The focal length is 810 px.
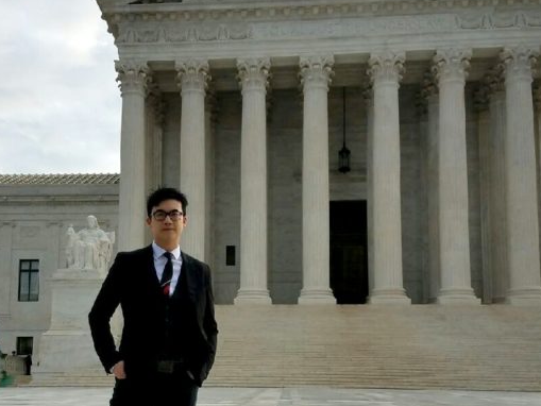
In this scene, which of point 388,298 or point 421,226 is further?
point 421,226

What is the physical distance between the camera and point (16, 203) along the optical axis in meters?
49.1

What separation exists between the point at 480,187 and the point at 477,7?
8.49 metres

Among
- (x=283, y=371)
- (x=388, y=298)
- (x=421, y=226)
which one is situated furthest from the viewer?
(x=421, y=226)

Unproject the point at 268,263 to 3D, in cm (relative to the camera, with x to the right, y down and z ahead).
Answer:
(-12, 298, 4022)

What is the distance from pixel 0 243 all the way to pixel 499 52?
3055 centimetres

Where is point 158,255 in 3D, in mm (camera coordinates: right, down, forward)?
(-607, 286, 4382)

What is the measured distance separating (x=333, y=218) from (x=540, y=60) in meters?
11.8

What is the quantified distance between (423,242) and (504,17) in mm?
10662

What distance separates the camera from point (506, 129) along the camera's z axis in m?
36.1

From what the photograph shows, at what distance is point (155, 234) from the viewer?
4.41 meters

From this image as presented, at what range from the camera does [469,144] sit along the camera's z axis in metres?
39.9

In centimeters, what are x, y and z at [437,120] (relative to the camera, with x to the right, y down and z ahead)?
(739, -362, 3718)

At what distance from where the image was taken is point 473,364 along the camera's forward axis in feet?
76.8

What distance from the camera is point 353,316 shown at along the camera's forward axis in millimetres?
29865

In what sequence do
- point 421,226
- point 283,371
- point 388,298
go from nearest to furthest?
point 283,371 < point 388,298 < point 421,226

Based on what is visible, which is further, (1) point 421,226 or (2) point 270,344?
(1) point 421,226

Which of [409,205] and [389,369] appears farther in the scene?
[409,205]

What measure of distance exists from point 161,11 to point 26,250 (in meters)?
19.8

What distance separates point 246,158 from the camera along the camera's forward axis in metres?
35.2

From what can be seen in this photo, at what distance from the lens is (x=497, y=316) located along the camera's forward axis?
29558mm

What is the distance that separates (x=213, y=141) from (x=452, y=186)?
40.8 ft

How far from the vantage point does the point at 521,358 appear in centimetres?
2381
